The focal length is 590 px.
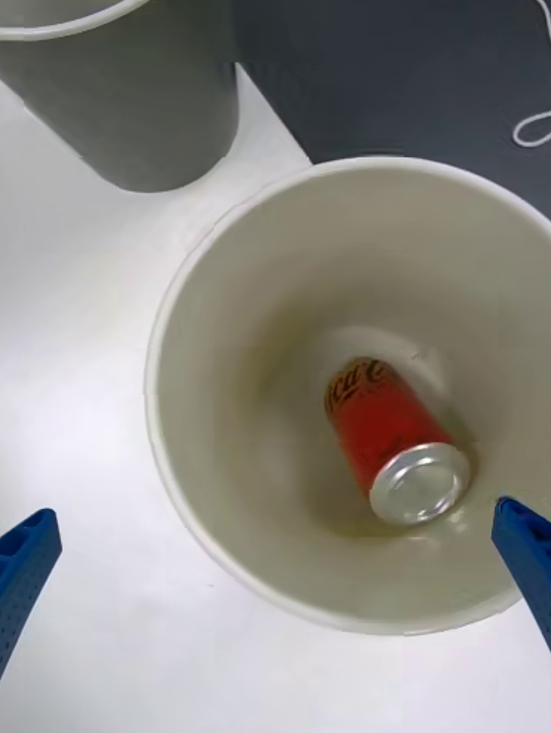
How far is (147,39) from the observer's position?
0.321m

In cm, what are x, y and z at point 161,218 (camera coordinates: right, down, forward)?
(-10.3, -13.4, 52.5)

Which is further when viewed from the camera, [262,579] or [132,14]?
[132,14]

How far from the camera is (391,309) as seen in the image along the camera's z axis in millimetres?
447

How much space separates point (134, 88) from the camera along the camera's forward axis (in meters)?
0.361

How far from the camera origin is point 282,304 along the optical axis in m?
0.392

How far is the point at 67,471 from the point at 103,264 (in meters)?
0.182

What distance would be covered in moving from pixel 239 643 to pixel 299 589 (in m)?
0.235

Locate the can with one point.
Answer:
(397, 447)

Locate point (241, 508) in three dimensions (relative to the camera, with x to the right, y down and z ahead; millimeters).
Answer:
(-18, 77, 320)

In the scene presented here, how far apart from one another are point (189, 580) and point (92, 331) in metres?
0.224

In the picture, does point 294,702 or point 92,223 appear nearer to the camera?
point 294,702

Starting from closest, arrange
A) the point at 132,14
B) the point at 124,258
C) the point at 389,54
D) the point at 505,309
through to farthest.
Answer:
the point at 132,14, the point at 505,309, the point at 124,258, the point at 389,54

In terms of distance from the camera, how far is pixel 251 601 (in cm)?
45.9

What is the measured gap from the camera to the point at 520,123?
2.178 ft

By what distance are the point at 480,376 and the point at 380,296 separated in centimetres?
8.9

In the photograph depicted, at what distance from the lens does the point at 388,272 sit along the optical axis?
38.0cm

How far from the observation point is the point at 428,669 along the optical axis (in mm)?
449
